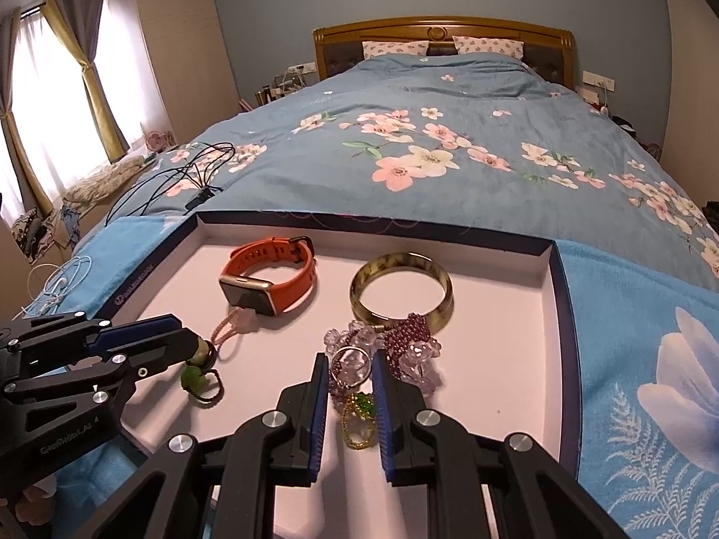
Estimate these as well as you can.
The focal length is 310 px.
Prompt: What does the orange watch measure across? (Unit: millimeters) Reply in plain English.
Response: About 63 millimeters across.

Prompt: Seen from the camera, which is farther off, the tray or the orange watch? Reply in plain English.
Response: The orange watch is the farther one.

